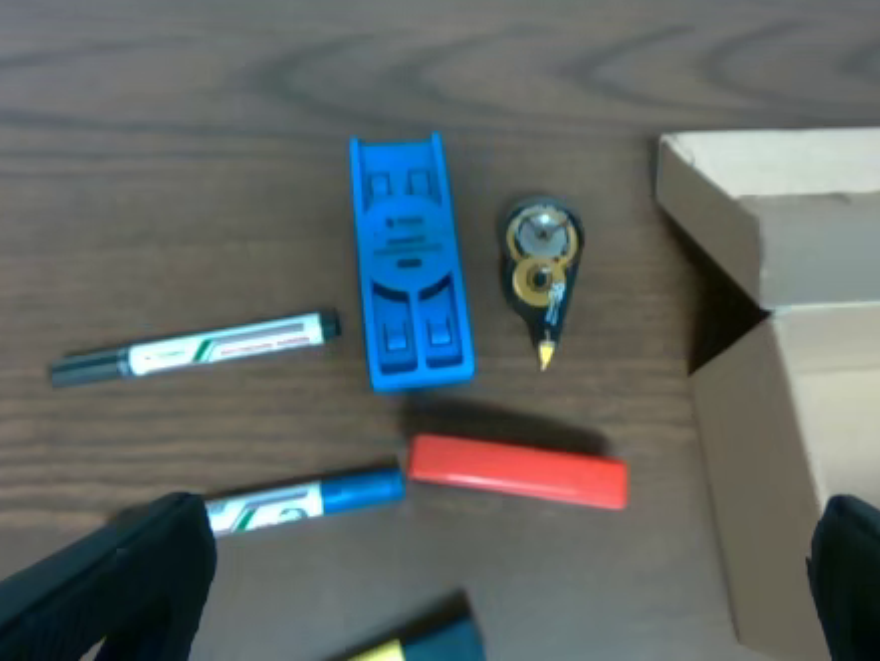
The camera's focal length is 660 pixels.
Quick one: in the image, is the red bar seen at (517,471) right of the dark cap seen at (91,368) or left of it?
Right
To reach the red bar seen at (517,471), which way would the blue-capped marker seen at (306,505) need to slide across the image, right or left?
Right
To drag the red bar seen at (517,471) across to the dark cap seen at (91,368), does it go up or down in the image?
Up
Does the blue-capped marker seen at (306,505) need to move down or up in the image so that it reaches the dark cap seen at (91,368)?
Up
